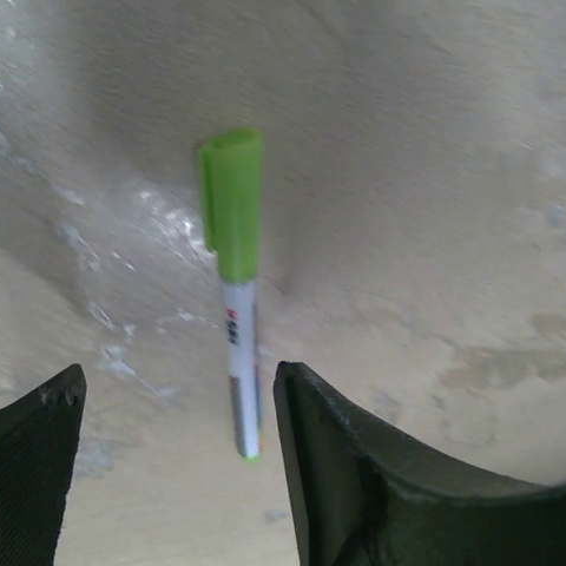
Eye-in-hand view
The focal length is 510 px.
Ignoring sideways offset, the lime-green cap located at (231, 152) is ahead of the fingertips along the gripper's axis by 24 mm.
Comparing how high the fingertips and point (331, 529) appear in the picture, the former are higher.
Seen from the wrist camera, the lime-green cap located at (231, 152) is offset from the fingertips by 11 mm right.
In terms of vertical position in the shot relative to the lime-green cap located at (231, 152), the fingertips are further down.
